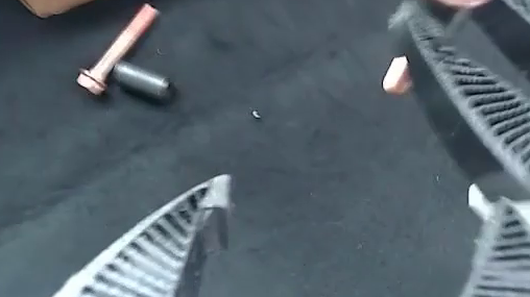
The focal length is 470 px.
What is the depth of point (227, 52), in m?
0.34
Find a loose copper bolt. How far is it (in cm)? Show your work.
Position in the image: (119, 50)
Edge pixels: (86, 88), (146, 4)
Size in the image = sqrt((146 - 86)**2 + (88 - 4)**2) = 103 px
Actual size ~ 7.5 cm
Distance from the camera = focal length * actual size / size in the image = 470 * 7.5 / 103 = 34.2 cm
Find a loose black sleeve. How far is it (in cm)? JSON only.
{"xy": [140, 81], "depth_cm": 32.6}
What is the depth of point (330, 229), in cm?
30.6
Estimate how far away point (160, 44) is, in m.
0.34
